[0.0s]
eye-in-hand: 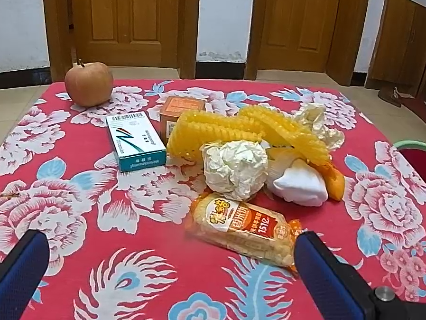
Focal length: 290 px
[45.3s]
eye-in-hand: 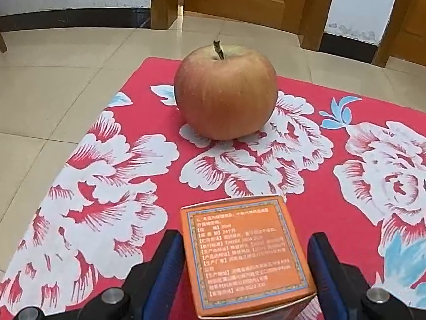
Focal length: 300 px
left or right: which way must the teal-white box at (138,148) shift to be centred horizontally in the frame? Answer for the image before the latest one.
right
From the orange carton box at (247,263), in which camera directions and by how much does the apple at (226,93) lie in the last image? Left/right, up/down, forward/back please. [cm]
left by 1.3, then up by 7.7, then forward by 7.1
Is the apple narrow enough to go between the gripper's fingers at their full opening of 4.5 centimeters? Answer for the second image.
nope
